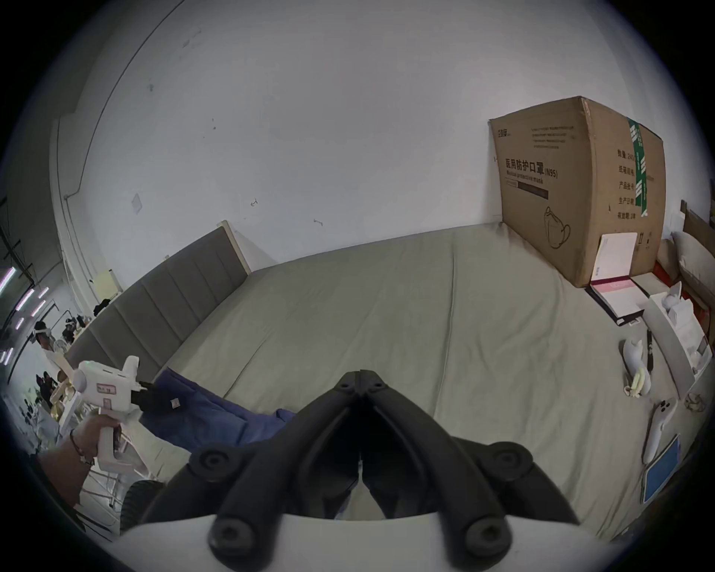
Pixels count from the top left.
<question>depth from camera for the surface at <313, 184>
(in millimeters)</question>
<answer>About 954 millimeters</answer>
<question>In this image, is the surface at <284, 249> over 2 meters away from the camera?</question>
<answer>No</answer>
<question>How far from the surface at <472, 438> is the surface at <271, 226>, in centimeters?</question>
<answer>About 124.3 centimeters</answer>
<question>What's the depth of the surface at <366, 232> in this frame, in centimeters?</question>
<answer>About 104.9 centimeters</answer>
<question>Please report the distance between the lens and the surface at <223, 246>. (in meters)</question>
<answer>About 1.089 meters</answer>
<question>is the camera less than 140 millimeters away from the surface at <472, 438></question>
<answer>No</answer>
